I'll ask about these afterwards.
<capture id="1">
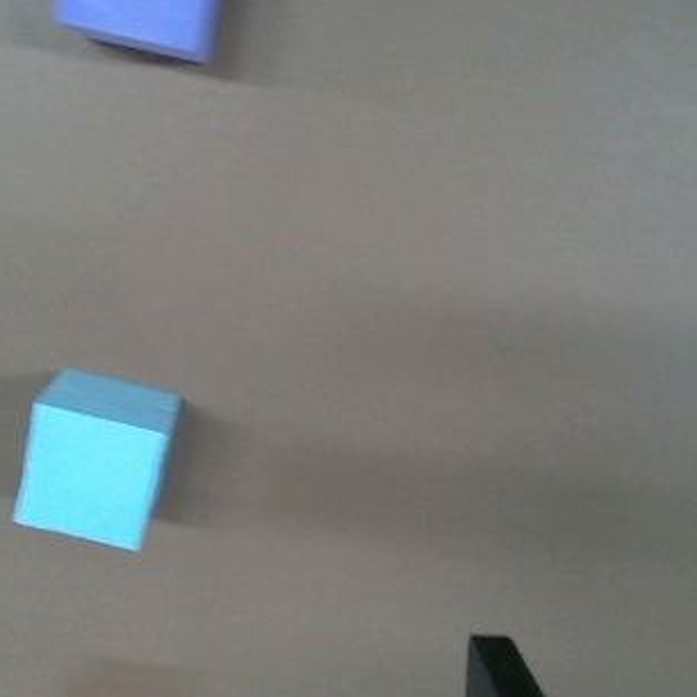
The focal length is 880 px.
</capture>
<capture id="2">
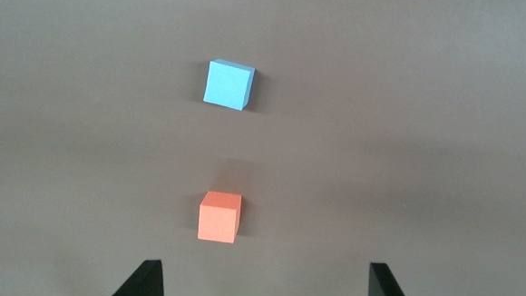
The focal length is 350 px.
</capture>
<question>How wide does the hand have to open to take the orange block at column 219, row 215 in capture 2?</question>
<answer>6.7 cm.</answer>
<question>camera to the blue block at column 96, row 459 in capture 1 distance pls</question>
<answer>40.1 cm.</answer>
